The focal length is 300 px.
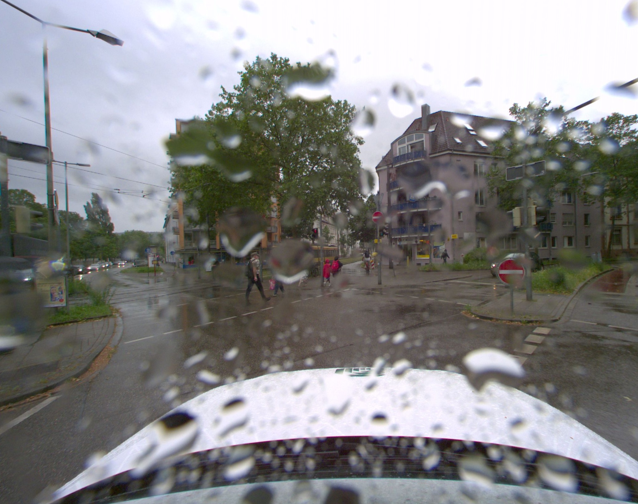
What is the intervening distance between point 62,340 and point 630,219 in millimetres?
55466

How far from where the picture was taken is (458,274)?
7117 millimetres

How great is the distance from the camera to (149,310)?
35197 millimetres

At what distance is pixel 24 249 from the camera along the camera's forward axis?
428 centimetres

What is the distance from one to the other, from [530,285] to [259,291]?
8029 mm

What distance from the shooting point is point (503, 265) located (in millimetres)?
6696

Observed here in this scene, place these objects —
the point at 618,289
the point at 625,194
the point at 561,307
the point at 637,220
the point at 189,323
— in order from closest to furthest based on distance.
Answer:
the point at 561,307
the point at 618,289
the point at 189,323
the point at 625,194
the point at 637,220

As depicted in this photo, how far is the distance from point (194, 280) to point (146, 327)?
19901mm

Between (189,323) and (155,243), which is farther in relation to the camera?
(155,243)

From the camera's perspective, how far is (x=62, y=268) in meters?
4.39

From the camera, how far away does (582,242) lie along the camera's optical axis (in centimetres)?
3384

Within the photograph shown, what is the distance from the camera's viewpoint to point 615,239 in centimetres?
3504

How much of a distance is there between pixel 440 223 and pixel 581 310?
87.4ft

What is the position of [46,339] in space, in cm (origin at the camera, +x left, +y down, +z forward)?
(342, 111, 428)

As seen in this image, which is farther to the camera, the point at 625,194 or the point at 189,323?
the point at 625,194

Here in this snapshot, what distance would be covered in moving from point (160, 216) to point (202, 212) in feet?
14.9

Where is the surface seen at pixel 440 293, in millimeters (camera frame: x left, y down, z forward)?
(-3159, 1059, 7316)

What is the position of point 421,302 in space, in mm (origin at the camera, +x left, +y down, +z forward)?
(-3190, 1519, 8775)

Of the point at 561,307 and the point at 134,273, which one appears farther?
the point at 134,273

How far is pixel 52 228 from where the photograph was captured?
4383mm

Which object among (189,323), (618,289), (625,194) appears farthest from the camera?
(625,194)

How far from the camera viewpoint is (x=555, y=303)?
19.7 feet

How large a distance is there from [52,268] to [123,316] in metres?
5.93
